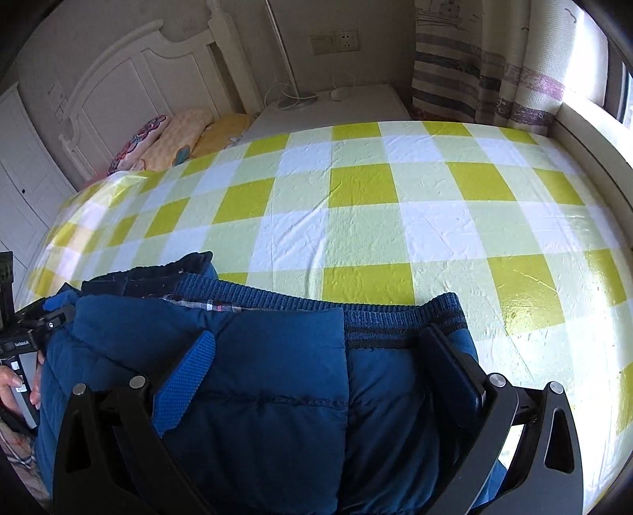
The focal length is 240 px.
- farther from camera: the point at (x=416, y=296) than the point at (x=433, y=351)? (yes/no)
- Yes.
- When you look at this picture and think about how far things are from the camera, which would you say is nearer, the point at (x=425, y=369) or the point at (x=472, y=369)? Answer in a sentence.
- In the depth comparison of the point at (x=425, y=369) and the point at (x=472, y=369), the closer one is the point at (x=472, y=369).
- Find the distance between the point at (x=428, y=421) and the camera. Answer in a sentence.
- The point at (x=428, y=421) is at a depth of 8.3 centimeters.
- please estimate depth for the point at (x=395, y=138)
Answer in a sentence.
- The point at (x=395, y=138) is at a depth of 23.2 centimeters.
- What's the distance between the point at (x=433, y=351) and the point at (x=428, y=421)? Answer in a sentence.
- The segment joining the point at (x=433, y=351) and the point at (x=428, y=421) has a length of 3.2 centimeters.
- The point at (x=292, y=377) — depth? Answer in a sentence.
- The range from the camera to the point at (x=292, y=377) is 10.0 centimeters.
- Please compute the straight-line distance between the point at (x=416, y=296) and the point at (x=292, y=377). Answer in a sentence.
- The distance separating the point at (x=416, y=296) and the point at (x=292, y=377) is roughly 8.2 centimeters.
- Can you measure the point at (x=425, y=369) to the point at (x=395, y=138)? Answer in a sentence.
- A string stretched from the point at (x=425, y=369) to the point at (x=395, y=138) would measure 23.2 centimeters.
